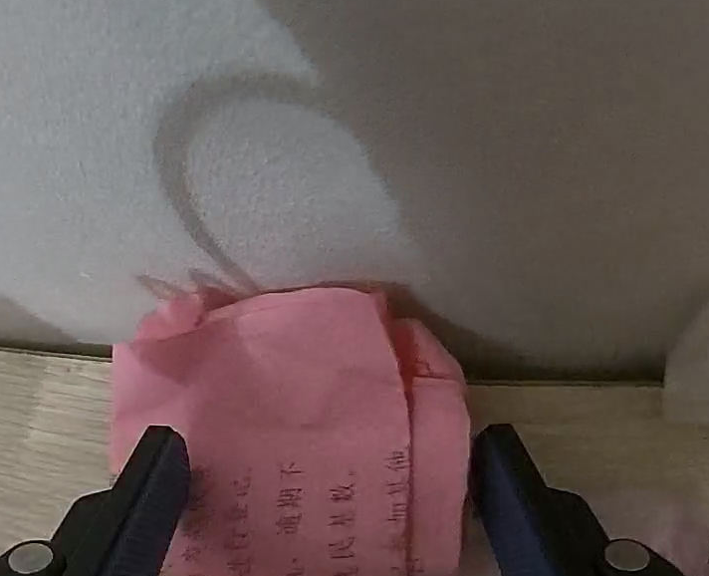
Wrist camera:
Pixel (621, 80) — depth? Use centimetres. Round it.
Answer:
6 cm
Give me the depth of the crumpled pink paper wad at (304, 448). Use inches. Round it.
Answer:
4 in
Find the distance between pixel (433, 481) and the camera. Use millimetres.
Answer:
101 mm
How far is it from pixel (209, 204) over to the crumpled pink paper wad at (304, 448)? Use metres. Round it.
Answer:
0.05 m
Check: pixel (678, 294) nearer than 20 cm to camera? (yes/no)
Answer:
yes
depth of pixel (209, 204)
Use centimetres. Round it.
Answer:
10 cm
